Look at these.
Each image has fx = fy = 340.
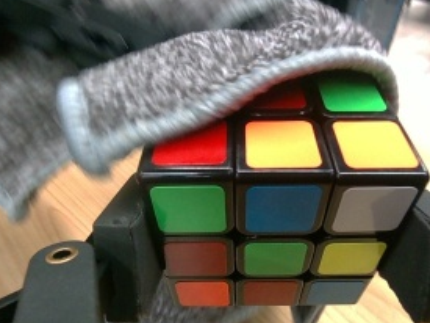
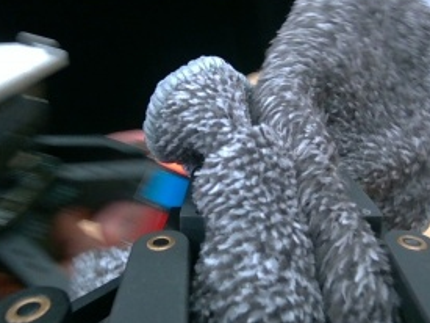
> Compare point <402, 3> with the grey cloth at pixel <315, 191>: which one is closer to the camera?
The grey cloth at pixel <315, 191> is nearer the lens.
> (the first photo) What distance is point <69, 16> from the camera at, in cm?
It's about 11.2cm away.
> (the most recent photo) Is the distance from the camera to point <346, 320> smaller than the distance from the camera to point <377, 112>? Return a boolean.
true
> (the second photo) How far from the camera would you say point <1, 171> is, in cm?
It's 15.9cm away.
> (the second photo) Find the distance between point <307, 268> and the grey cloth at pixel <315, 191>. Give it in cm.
My estimate is 1.9cm.
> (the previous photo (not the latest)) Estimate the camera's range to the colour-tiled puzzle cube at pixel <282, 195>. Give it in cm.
The depth is 6.7cm.
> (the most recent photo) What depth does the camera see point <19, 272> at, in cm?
Somewhere near 13.0cm.
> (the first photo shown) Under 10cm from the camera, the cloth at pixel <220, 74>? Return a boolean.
true
